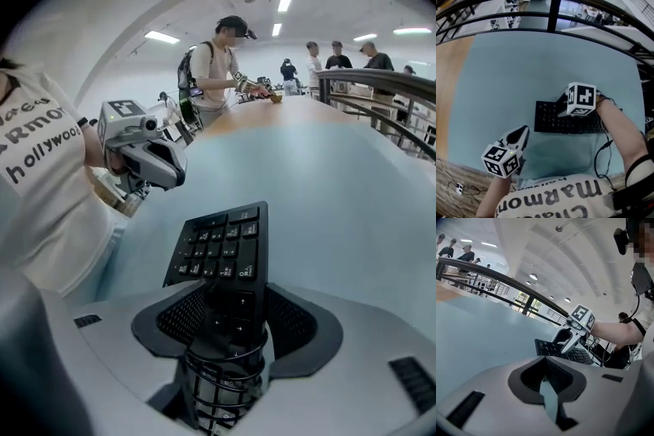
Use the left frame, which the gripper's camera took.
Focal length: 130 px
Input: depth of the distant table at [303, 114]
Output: I'd say 17.3 inches.
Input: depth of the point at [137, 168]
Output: I'd say 6.5 inches.
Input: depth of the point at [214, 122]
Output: I'd say 30.8 inches.
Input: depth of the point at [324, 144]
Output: I'd say 9.8 inches.
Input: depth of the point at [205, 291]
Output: I'd say 4.1 inches.
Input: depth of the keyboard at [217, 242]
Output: I'd say 5.0 inches.
